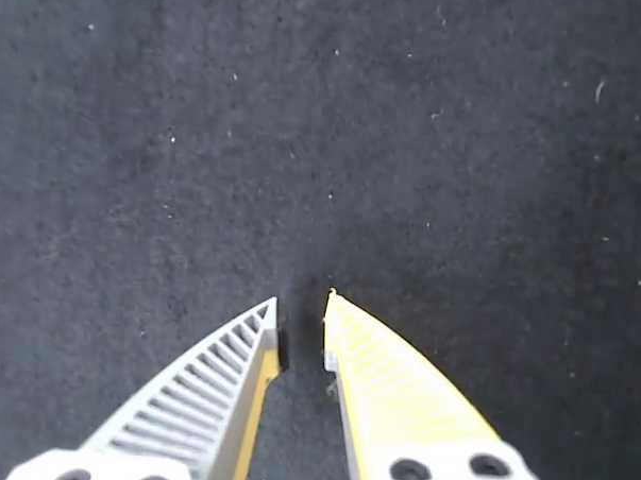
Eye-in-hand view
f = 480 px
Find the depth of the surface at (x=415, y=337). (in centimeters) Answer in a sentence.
From where the picture was taken, the surface at (x=415, y=337) is about 12 cm away.

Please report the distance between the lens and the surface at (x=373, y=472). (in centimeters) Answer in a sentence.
From where the picture was taken, the surface at (x=373, y=472) is about 7 cm away.

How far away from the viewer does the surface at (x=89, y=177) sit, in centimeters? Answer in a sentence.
The distance between the lens and the surface at (x=89, y=177) is 13 cm.

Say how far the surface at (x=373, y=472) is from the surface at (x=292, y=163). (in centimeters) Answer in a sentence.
The Euclidean distance from the surface at (x=373, y=472) to the surface at (x=292, y=163) measures 8 cm.

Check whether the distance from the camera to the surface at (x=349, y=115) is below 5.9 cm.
no

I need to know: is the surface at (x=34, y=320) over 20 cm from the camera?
no

